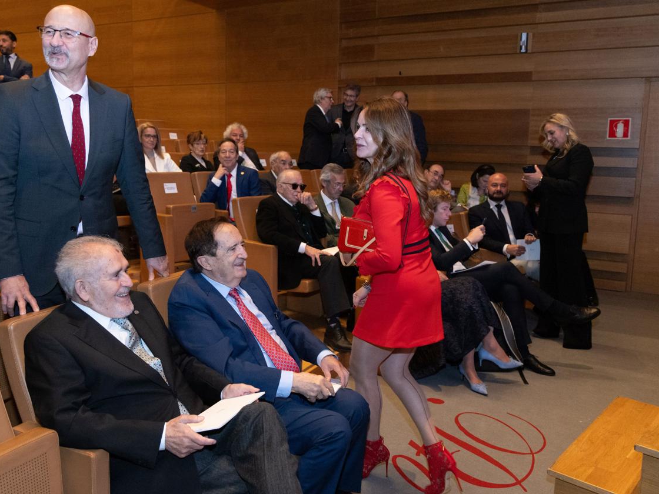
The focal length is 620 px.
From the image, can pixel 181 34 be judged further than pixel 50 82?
Yes

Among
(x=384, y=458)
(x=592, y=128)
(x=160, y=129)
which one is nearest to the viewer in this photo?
(x=384, y=458)

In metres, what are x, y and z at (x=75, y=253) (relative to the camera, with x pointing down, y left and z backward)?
(0.02, 0.73, -1.78)

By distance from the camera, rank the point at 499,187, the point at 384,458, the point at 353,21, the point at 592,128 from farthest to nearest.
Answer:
the point at 353,21 > the point at 592,128 > the point at 499,187 > the point at 384,458

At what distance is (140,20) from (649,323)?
779 centimetres

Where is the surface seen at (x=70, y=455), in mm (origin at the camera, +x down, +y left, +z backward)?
(527, 655, -1565)

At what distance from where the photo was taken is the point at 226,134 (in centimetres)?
620

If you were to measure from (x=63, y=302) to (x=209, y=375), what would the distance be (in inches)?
22.4

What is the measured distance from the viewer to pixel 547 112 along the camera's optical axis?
19.5 ft

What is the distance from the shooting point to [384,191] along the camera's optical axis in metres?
2.11

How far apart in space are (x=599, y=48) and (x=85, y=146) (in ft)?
16.4

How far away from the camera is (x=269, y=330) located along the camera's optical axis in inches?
87.0

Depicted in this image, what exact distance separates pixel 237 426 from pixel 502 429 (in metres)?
1.64

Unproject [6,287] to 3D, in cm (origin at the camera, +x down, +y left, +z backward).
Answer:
(12, 98, -189)

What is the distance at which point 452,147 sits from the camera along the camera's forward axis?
6.56m

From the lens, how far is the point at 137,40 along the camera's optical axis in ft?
29.9

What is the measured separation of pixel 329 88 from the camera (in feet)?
24.0

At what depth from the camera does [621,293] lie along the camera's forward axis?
5.67 metres

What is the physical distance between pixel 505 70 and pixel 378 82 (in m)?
1.45

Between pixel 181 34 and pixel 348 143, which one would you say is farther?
pixel 181 34

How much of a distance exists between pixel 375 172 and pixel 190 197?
2.99m

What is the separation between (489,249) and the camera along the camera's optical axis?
435 cm

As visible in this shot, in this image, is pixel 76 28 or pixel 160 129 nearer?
pixel 76 28
